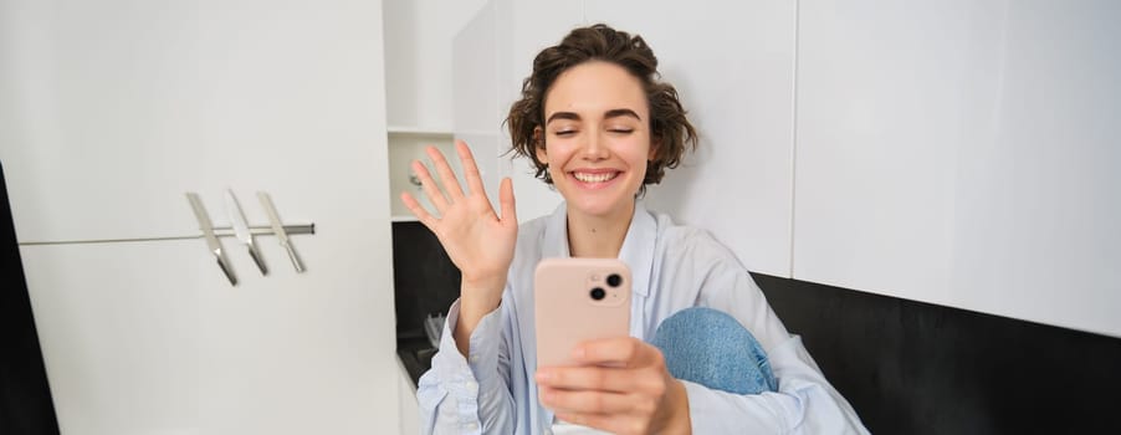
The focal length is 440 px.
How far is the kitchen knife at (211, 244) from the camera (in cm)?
121.8
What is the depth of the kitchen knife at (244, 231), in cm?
125.1
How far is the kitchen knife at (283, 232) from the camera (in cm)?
128.5
